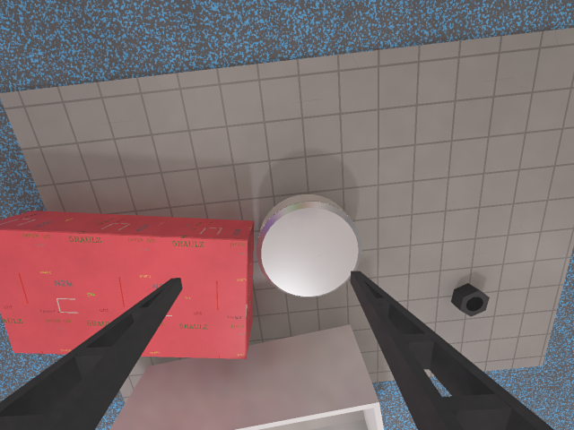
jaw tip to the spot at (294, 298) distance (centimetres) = 13.4
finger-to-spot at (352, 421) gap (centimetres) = 28.9
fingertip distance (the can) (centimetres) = 7.3
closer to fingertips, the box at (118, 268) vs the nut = box
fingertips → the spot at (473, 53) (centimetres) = 22.7
